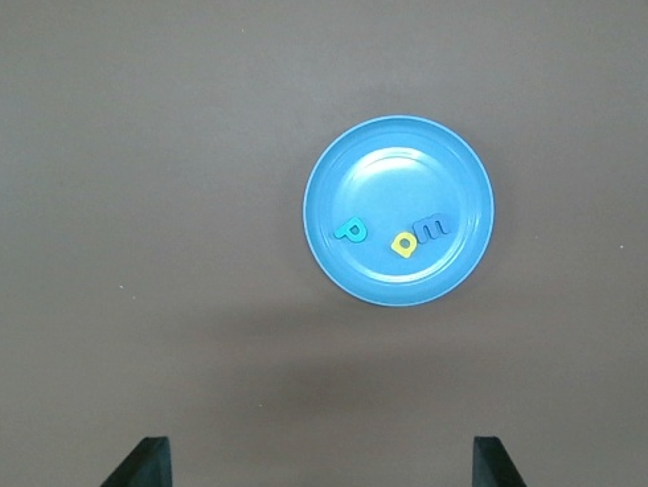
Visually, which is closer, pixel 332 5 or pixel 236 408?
pixel 332 5

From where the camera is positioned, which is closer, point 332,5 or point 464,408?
point 332,5

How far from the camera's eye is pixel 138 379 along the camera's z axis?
1.913 ft

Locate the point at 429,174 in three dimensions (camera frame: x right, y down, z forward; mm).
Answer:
(112, -73, 539)

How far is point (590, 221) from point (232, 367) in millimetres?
427

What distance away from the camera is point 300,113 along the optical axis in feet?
1.783

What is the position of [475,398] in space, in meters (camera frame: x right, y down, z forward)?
(0.173, 0.177, 0.569)

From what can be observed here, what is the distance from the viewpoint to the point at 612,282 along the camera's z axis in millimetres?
549

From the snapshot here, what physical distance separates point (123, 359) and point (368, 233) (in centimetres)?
30.6

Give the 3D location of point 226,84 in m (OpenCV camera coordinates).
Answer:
(-0.100, -0.166, 0.543)

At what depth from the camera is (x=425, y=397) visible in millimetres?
571

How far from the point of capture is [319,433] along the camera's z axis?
581mm

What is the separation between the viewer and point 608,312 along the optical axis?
0.553 m

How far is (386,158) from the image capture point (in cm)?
53.8

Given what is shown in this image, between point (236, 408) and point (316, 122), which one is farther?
point (236, 408)

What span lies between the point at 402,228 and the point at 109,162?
1.048ft

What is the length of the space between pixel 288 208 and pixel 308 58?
156mm

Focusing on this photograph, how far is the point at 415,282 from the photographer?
0.543 meters

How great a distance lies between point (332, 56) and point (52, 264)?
14.77 inches

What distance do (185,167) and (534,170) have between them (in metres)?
0.373

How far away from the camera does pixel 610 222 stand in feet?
1.778
